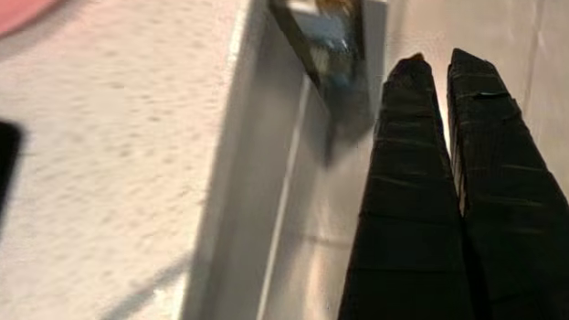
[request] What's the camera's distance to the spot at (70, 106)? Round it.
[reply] approximately 0.34 metres
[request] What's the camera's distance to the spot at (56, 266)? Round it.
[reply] approximately 0.34 metres
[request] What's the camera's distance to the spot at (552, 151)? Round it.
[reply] approximately 1.04 metres
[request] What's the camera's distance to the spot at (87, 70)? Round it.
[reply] approximately 0.34 metres
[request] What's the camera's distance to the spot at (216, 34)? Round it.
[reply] approximately 0.34 metres
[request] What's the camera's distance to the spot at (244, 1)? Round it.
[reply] approximately 0.34 metres
